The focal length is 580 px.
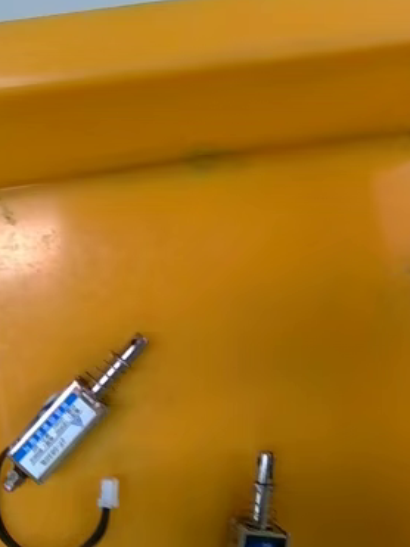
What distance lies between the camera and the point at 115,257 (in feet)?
0.598

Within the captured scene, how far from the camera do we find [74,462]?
0.177 metres

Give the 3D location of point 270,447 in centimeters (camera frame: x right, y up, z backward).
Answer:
(2.1, -5.6, -18.6)

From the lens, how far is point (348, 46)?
0.421ft

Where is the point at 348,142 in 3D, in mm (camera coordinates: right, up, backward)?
(46, 42, -195)

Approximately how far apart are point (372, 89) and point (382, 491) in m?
0.123

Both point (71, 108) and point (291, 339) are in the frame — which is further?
point (291, 339)

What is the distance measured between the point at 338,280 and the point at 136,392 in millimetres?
74

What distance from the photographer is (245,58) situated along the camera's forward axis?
4.91 inches

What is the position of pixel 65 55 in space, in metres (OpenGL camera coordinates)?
(-0.028, 0.044, -0.117)

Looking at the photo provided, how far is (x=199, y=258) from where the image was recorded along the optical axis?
0.610 ft

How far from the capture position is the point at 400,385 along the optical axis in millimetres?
193

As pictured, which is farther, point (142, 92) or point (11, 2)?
point (11, 2)

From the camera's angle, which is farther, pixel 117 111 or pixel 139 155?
pixel 139 155

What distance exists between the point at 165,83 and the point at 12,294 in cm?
8.6

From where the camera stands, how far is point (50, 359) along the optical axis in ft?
0.583

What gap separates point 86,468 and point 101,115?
10.7cm

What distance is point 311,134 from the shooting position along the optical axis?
18.6 cm

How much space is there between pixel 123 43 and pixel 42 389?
10.7 centimetres

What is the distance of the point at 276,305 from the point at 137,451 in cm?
6.4

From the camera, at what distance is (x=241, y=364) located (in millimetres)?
186
